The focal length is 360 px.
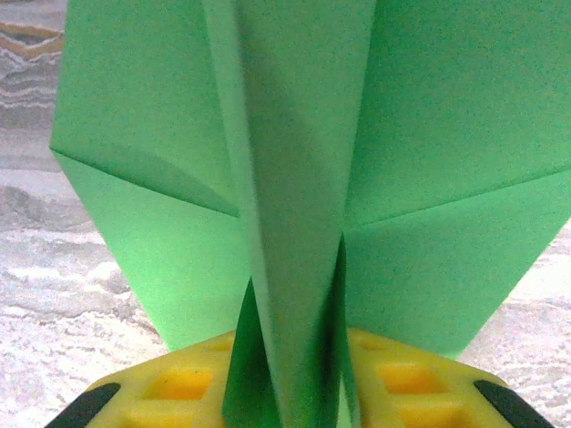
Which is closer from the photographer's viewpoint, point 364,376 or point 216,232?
point 364,376

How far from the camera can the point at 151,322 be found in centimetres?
9.4

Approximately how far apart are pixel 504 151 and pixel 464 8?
0.031 m

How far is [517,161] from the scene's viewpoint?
0.078 metres

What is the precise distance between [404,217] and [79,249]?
81mm

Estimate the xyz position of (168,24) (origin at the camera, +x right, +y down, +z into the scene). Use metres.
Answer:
(-0.025, -0.041, 0.076)

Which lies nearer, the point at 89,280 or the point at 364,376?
the point at 364,376

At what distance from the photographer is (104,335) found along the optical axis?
9.5cm

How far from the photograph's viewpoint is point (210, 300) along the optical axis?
0.297 feet

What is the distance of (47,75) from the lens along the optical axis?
8.2 centimetres

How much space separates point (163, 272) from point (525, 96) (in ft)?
0.302

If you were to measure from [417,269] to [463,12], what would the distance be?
5.6cm

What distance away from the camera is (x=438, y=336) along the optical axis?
0.089m

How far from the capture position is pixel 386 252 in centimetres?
8.5

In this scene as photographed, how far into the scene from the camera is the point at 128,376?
67mm

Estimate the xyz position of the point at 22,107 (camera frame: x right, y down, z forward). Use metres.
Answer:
(-0.062, -0.025, 0.084)

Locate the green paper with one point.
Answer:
(294, 176)

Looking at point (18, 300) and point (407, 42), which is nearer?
point (407, 42)
